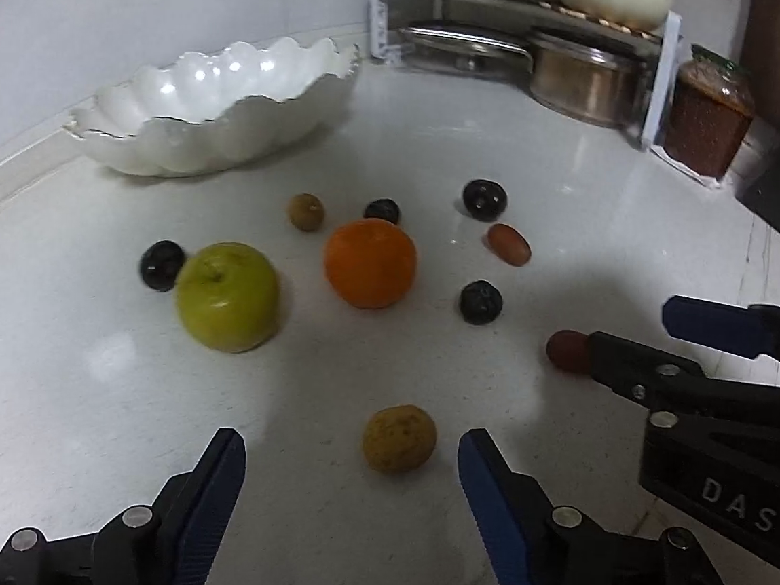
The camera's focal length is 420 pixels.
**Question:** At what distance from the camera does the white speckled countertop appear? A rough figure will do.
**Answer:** 0.16 m.

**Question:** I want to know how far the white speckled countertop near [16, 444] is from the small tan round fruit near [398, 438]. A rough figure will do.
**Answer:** 0.19 m.

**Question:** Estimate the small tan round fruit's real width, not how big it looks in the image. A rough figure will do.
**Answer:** 0.03 m.

